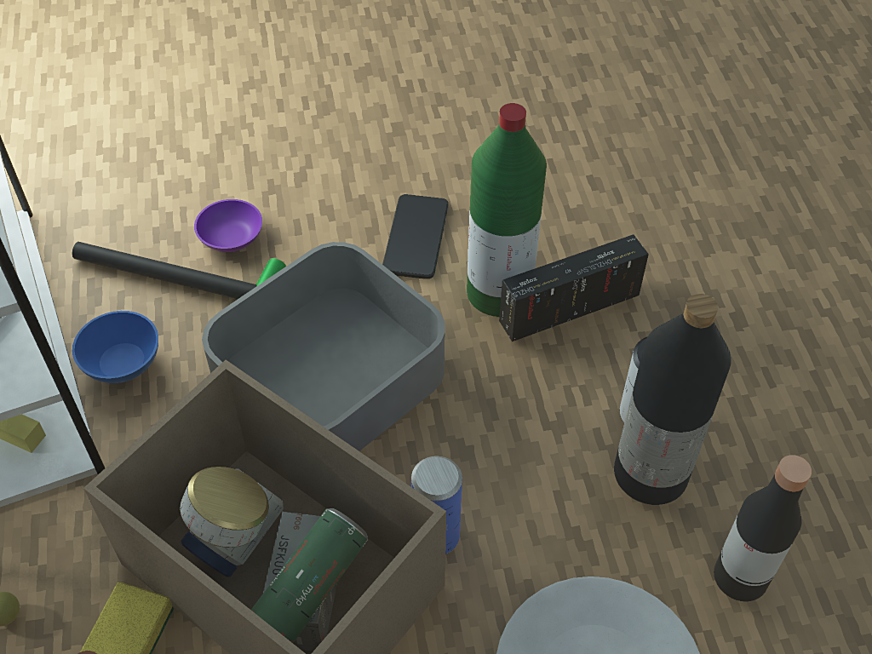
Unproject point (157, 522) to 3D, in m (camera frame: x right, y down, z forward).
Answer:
(-0.310, 0.218, 1.225)

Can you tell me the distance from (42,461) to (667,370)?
2.392ft

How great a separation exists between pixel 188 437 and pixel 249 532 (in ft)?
0.487

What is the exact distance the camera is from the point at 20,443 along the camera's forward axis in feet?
4.230

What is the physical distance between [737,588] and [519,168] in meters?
0.519

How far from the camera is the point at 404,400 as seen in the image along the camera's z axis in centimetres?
132.2

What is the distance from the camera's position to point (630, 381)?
127.7 cm

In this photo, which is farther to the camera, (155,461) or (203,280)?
(203,280)

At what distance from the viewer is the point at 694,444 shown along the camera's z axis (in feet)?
3.867

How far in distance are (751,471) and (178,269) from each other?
0.773 meters

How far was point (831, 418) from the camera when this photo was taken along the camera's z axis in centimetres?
134.5

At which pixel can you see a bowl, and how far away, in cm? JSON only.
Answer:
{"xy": [228, 225], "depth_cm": 153.7}

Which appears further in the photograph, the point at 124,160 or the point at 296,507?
the point at 124,160

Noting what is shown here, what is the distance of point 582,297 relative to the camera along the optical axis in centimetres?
140.9

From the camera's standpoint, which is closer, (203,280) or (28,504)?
(28,504)

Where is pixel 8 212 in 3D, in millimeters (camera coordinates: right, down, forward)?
(-516, -138, 1328)

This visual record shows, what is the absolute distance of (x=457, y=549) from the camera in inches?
48.64

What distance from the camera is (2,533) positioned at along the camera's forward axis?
124.6 cm

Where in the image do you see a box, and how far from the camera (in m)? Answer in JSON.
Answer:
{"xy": [572, 287], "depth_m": 1.381}
